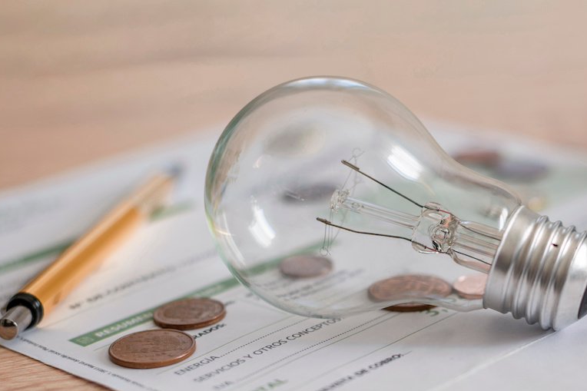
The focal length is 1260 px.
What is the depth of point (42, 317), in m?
0.325
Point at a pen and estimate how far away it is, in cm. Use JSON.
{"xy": [81, 256], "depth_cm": 35.2}
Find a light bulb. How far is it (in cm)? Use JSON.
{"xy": [379, 213], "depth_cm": 31.7}
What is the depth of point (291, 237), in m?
0.322
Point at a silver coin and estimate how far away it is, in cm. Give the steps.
Pixel: (520, 170)
Edge pixels: (493, 170), (548, 170)
Size in the image = 548 - 493 = 55 px
True size ≈ 1.9 cm
Distance = focal length · true size / size in the image = 1260 · 1.9 / 55 = 43.5 cm
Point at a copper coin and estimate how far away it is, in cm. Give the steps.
Pixel: (151, 349)
Edge pixels: (107, 353), (194, 344)
Size in the image = √((194 - 107)² + (353 - 344)²) = 87 px
True size ≈ 2.1 cm
Distance = focal length · true size / size in the image = 1260 · 2.1 / 87 = 30.4 cm
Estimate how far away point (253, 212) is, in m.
0.315
